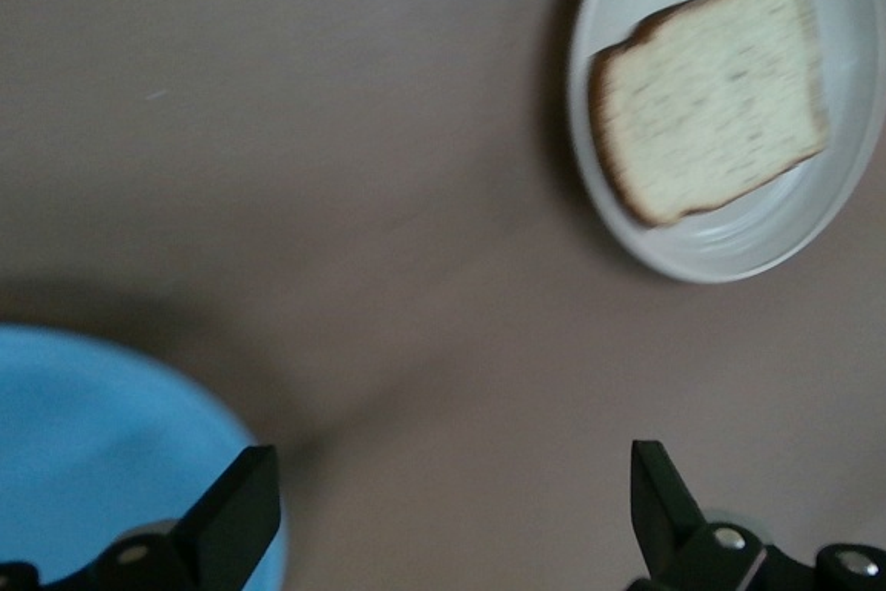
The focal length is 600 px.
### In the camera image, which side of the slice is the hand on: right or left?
Left.

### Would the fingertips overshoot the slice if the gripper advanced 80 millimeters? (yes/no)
No.

